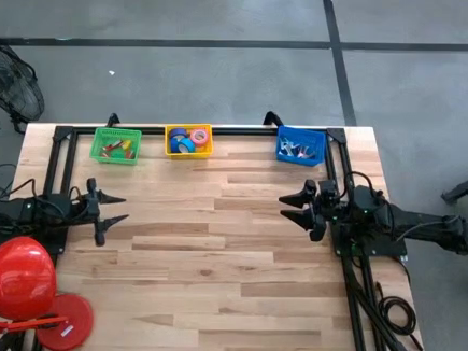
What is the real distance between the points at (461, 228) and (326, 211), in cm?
32.5
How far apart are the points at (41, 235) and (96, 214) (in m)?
0.186
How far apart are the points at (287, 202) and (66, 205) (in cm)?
56.7
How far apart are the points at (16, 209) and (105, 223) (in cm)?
21.9
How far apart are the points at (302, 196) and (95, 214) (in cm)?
54.0
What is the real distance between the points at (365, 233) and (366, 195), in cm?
16.2
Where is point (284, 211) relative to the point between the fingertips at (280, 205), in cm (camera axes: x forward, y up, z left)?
-2.9, -1.5, -0.4
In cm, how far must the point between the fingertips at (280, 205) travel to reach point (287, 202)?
3.6
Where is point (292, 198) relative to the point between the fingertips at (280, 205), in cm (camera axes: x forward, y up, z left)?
1.5, 1.6, -3.6
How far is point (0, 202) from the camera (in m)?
0.846
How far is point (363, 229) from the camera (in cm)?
90.2
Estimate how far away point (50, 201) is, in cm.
80.5
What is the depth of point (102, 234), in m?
0.894
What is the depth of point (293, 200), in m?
0.920
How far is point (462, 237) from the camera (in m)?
0.849
